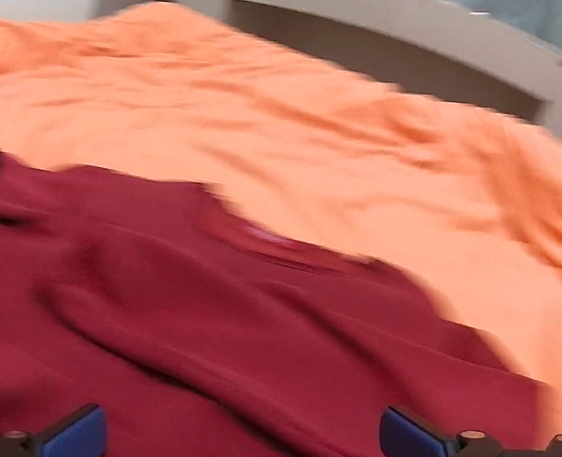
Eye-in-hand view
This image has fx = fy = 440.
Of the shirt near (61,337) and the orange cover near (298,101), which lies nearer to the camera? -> shirt
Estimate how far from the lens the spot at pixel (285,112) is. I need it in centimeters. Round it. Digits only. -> 79
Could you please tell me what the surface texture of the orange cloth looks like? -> Wrinkled and creased
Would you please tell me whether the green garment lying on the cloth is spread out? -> The garment is dark red, not green, and it's loosely spread with folds.
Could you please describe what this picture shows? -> A dark red garment lies on a rumpled orange cloth, with a pale curved structure behind it and the gripper's two fingertips at the bottom edge.
